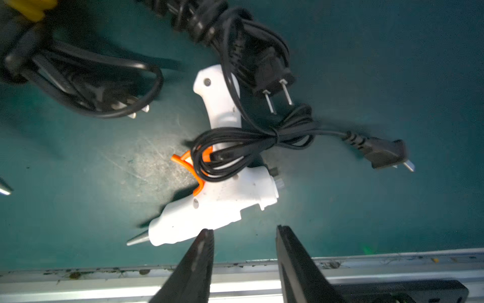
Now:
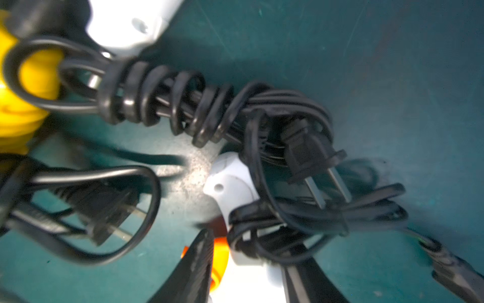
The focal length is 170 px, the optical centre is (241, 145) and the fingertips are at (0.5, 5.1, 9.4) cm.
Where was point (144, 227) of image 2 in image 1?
[147, 97]
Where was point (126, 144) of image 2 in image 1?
[130, 45]
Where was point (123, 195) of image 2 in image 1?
[126, 83]
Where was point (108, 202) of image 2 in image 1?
[112, 84]
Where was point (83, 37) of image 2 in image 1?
out of view
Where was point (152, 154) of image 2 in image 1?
[153, 57]
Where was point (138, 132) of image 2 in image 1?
[143, 35]
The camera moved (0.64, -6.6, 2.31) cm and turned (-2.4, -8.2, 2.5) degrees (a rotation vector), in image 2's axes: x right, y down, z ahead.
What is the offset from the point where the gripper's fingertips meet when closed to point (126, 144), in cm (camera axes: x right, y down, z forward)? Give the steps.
Match in image 1: (130, 45)
Lens distortion: small, but non-square pixels can throw off triangulation
Estimated depth ≈ 10.0 cm
Right of the camera = (x − centre x) × depth ÷ focal length = (126 − 241) × 10.0 ÷ 170 = -6.8 cm
Down from the camera = (y − centre y) × depth ÷ focal length = (144 − 145) × 10.0 ÷ 170 = -0.1 cm
From the fingertips = (right, down, depth) − fingertips = (-6.8, -0.1, 10.0) − (0.5, 5.1, 9.4) = (-7.3, -5.2, 0.6) cm
Would closing now pinch that exact spot? no
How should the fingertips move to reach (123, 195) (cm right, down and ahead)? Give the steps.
Match in image 1: (126, 83)
Lens distortion: small
Without the rotation = (126, 83) rotated by (2.4, 8.2, -2.5) degrees = (155, 84)
Shift in y = 84 − 195 = -111 px
Pixels from centre = 84 − 145 = -61 px
Depth = (focal length × move down − pixels from centre × move ahead) ÷ shift = (170 × (-6.6) − (-61) × 2.31) ÷ (-111) = (-1122 − (-140.91)) ÷ (-111) = -981.09 ÷ (-111) = 8.8 cm
Right of the camera ≈ -6.1 cm
Down from the camera ≈ 2.4 cm
From the fingertips = (right, down, depth) − fingertips = (-6.1, 2.4, 8.8) − (0.5, 5.1, 9.4) = (-6.6, -2.7, -0.6) cm
Would closing now pinch that exact spot? no
